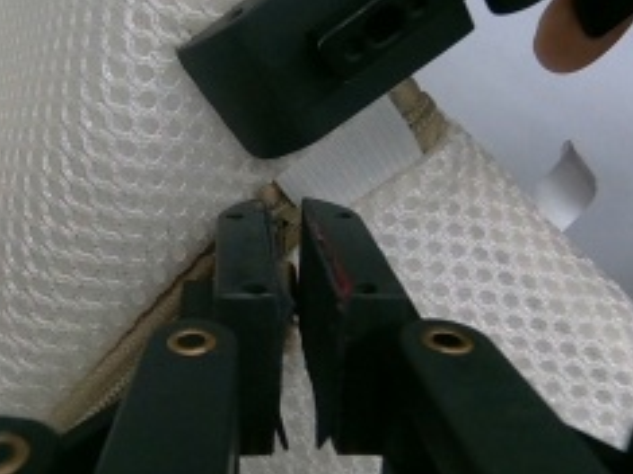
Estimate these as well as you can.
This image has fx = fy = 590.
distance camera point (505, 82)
From the lens, point (505, 82) is about 0.254 m away.
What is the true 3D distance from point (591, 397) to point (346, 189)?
A straight line from point (591, 397) to point (346, 189) would be 0.060 m long.
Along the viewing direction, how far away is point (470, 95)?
The camera depth at point (470, 95) is 0.243 m.
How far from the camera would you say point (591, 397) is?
From the viewpoint of this photo, point (591, 397) is 0.115 m away.
